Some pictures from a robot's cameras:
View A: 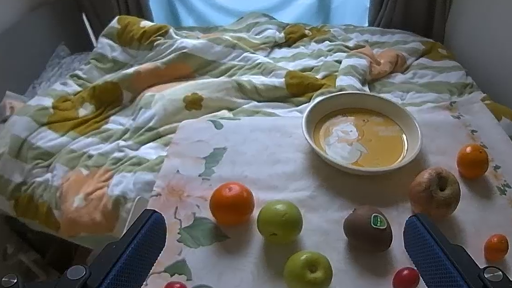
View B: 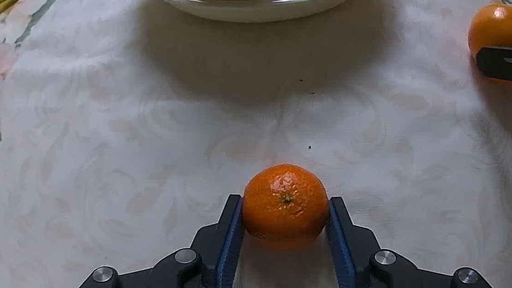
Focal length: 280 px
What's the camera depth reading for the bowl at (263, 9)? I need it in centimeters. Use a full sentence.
The camera is separated from the bowl at (263, 9) by 13.8 cm.
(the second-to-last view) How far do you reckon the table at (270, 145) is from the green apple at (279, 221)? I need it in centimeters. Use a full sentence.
The straight-line distance between the table at (270, 145) and the green apple at (279, 221) is 18.0 cm.
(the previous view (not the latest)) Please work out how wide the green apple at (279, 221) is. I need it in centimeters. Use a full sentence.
A gripper closing on the green apple at (279, 221) needs an opening of about 5.3 cm.
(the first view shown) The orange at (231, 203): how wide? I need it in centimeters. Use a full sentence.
The span of the orange at (231, 203) from edge to edge is 5.7 cm.
